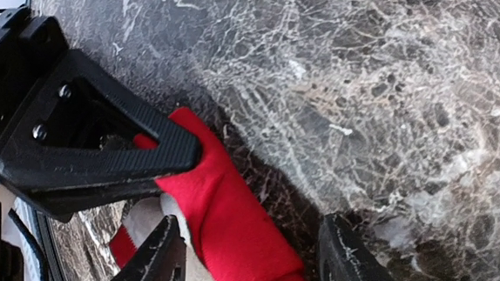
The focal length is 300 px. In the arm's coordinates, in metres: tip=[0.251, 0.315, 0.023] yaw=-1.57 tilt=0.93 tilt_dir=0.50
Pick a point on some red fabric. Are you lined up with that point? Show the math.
Red fabric: at (239, 245)
Going straight down, the gripper lands at: (251, 255)
Error right in the image ≈ -0.002 m
Error up in the image ≈ 0.004 m
Image right, in the arm's axes = (cos(yaw), sin(yaw)) = (cos(-1.57), sin(-1.57)) = (0.001, -1.000)
Image up, in the arm's axes = (-sin(yaw), cos(yaw)) = (1.000, 0.001)
Move = error right × image right + error up × image up = -0.002 × (0.001, -1.000) + 0.004 × (1.000, 0.001) = (0.004, 0.002) m
Goal = tip + move = (0.251, 0.315) + (0.004, 0.002) = (0.255, 0.317) m
Length of the move = √(0.004² + 0.002²) = 0.004 m
Lined up (within 0.02 m)? 0.004 < 0.02, so yes
